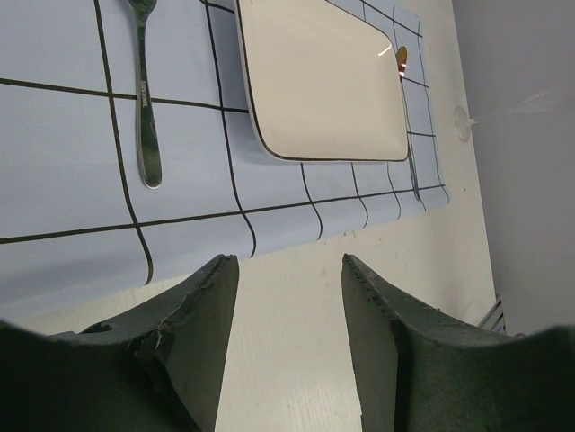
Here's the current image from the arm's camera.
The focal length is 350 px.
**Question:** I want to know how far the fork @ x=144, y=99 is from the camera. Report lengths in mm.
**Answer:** approx. 225 mm

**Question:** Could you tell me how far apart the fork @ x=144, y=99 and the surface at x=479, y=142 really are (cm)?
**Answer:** approx. 74.4 cm

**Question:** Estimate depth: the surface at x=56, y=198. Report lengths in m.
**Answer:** approx. 0.185 m

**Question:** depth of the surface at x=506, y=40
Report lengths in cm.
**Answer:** approx. 70.1 cm

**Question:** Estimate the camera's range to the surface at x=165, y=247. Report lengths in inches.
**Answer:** approx. 8.6 in

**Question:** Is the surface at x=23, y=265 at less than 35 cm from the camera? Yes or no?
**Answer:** yes

